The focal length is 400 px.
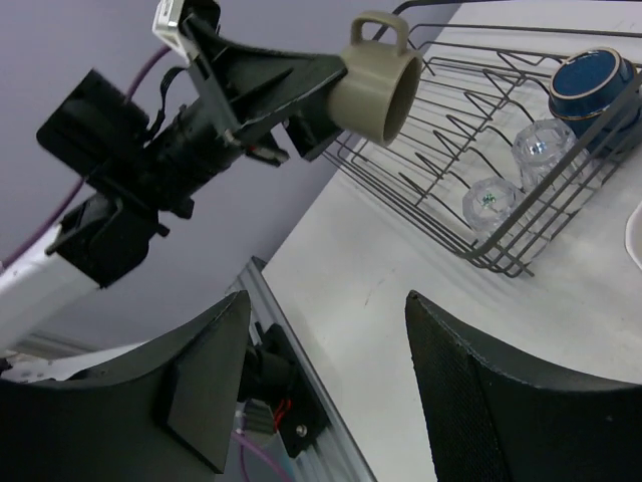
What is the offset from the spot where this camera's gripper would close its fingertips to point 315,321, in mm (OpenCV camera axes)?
(-18, 89, 419)

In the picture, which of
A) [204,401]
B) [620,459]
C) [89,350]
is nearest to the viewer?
[620,459]

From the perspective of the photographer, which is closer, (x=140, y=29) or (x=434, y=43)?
(x=140, y=29)

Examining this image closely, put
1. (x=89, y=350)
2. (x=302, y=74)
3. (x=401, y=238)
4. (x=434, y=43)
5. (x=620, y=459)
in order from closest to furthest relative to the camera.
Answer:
(x=620, y=459)
(x=302, y=74)
(x=401, y=238)
(x=434, y=43)
(x=89, y=350)

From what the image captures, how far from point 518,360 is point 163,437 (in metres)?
0.074

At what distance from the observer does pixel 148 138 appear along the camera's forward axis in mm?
323

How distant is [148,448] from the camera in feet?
0.227

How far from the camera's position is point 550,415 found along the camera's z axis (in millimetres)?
53

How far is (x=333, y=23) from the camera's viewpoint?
2.061 ft

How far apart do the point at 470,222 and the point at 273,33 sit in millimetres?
449

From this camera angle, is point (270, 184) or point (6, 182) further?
point (270, 184)

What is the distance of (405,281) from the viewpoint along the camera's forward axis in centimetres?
48.4

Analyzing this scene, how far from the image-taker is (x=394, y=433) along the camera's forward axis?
1.327 feet

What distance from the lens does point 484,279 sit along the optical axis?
41.1 cm

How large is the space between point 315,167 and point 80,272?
47.1 cm

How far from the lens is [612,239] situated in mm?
340

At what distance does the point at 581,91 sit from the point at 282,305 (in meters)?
0.485

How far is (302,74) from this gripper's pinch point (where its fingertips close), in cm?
17.3

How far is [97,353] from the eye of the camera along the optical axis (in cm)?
44.4

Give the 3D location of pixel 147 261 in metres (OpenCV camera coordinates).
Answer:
(-0.322, 0.025, 0.698)

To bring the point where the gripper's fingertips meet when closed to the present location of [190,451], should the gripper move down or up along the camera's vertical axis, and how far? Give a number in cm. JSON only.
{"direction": "down", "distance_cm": 2.8}

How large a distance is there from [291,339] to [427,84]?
0.453 m

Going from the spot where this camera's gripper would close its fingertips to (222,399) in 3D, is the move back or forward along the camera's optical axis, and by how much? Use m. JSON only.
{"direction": "back", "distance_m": 0.036}

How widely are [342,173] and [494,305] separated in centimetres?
38.3

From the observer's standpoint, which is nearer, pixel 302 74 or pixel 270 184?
pixel 302 74

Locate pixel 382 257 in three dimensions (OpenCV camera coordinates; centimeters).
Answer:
(7.2, 1.4, 52.9)

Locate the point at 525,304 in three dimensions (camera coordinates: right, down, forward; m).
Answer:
(0.184, 0.054, 0.369)
